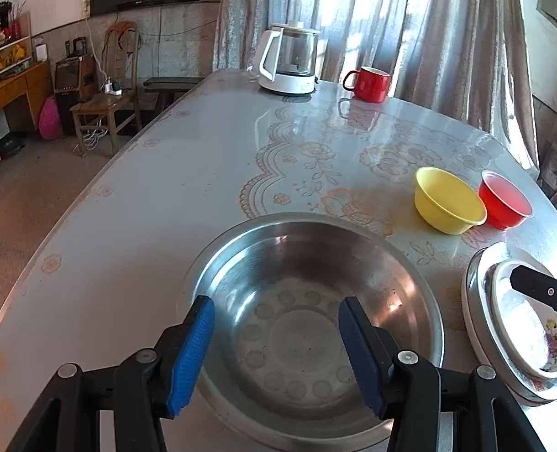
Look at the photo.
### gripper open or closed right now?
Open

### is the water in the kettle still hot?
Can't tell the temperature, or even if there's water in it, from a photo.

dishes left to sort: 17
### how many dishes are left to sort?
There are 17 dishes left to sort.

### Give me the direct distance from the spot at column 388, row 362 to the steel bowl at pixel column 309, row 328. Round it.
0.15m

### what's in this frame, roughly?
A two-fingered gripper with blue pads is over a big metal bowl on a patterned tabletop, with a kettle, some red and yellow cups and more dishes around it.

